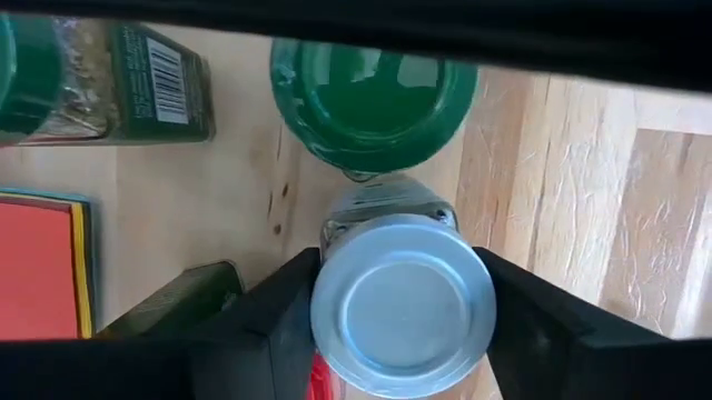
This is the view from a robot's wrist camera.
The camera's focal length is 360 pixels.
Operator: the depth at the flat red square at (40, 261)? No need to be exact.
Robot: 18 centimeters.
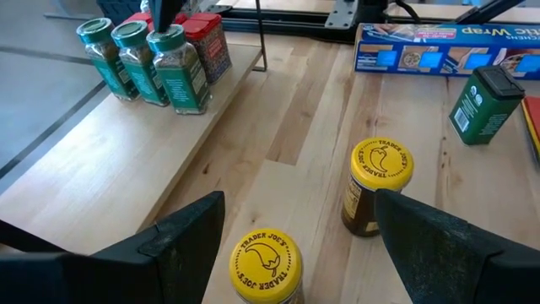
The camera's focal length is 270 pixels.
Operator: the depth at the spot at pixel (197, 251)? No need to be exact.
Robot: 8 centimeters.
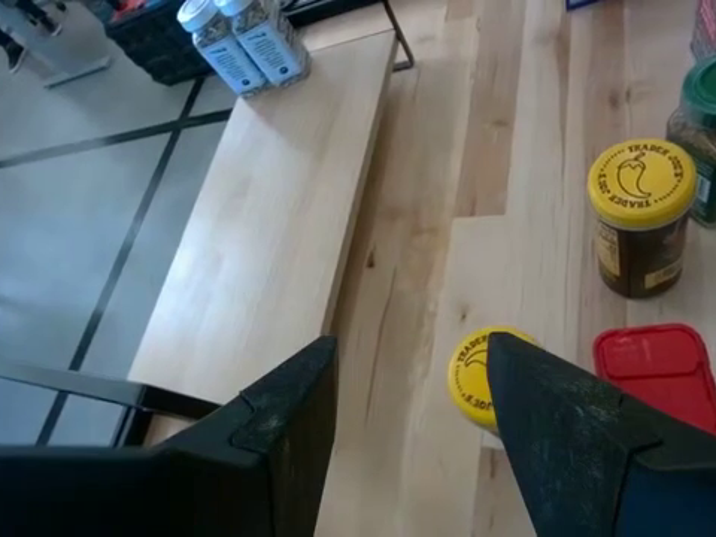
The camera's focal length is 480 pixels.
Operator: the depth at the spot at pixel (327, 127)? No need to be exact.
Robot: 48 centimeters.
